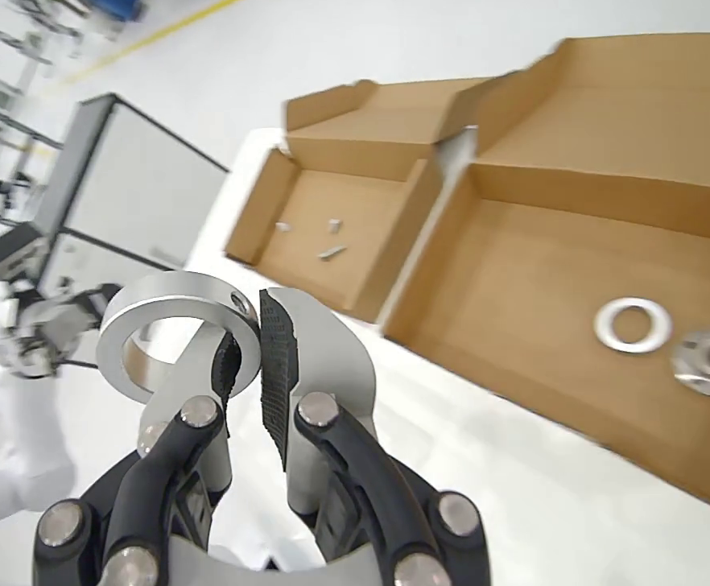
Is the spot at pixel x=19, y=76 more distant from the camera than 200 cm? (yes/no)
Yes.
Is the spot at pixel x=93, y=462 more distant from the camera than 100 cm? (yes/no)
Yes.
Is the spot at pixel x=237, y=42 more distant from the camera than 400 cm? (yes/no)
No.
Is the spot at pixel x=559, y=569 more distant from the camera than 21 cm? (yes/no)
Yes.
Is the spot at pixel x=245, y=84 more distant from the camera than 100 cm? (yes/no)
Yes.
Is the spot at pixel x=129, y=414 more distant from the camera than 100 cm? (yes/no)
Yes.
